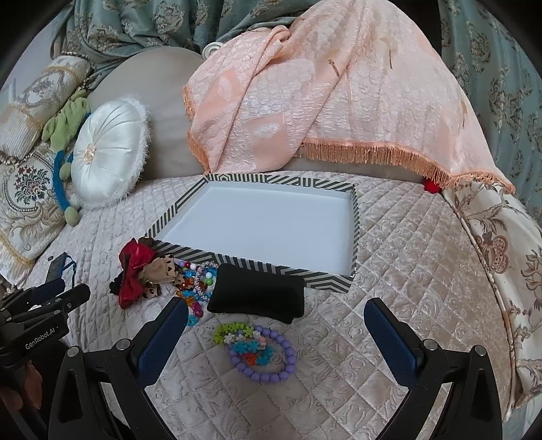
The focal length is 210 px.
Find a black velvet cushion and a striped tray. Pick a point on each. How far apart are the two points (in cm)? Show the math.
Black velvet cushion: pixel (241, 290), depth ≈ 21.6 cm
Striped tray: pixel (315, 280), depth ≈ 24.2 cm
Gap in the image plane ≈ 8.3 cm
Depth gap = 24.2 - 21.6 = 2.6 cm
Distance = √(gap in the image plane² + depth gap²) = √(8.3² + 2.6²) = 8.7 cm
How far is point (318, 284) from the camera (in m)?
0.245
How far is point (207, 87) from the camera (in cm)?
44.5
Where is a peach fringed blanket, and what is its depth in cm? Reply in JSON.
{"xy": [354, 84], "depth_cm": 35.9}
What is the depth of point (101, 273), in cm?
29.9
